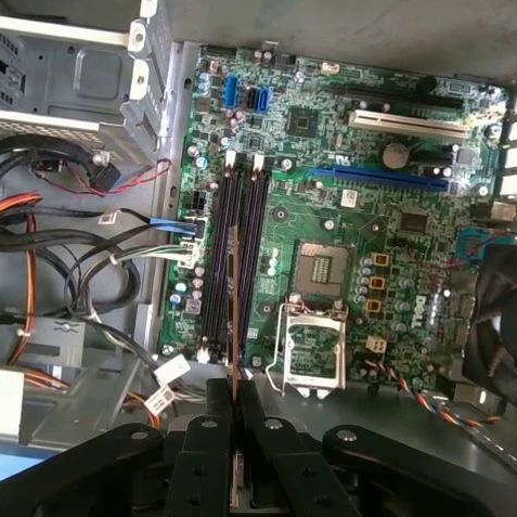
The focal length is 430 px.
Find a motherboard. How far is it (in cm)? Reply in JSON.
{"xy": [350, 172], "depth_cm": 33.0}
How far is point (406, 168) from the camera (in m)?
0.331
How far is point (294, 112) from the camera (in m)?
0.325
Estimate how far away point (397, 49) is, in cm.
29.6
